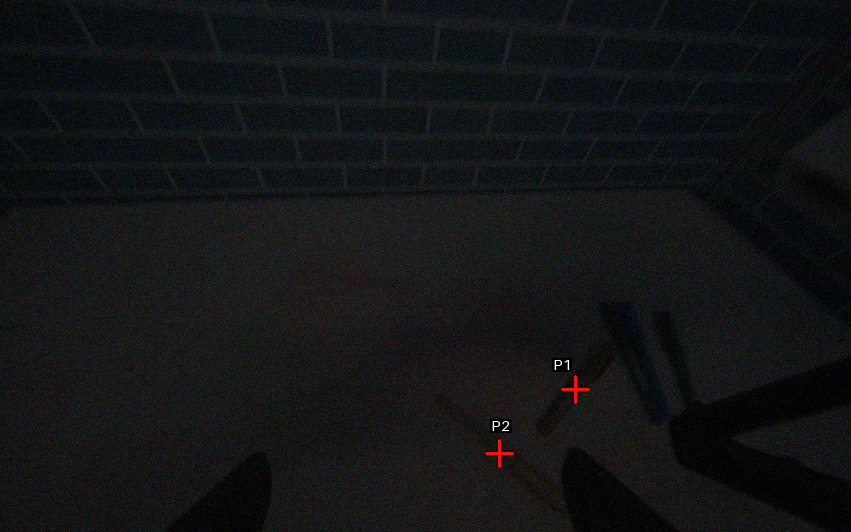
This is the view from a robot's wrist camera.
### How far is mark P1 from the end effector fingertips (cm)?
28 cm.

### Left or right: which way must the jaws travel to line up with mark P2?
Right.

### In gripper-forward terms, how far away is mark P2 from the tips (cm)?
12 cm.

